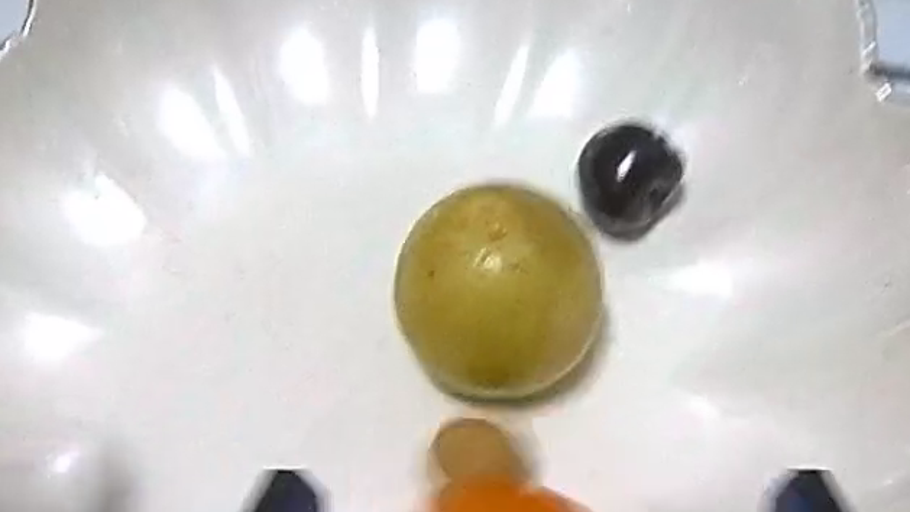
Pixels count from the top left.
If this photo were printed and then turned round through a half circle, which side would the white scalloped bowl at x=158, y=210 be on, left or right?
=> Right
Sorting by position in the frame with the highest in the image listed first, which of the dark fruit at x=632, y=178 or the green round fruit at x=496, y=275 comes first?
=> The dark fruit
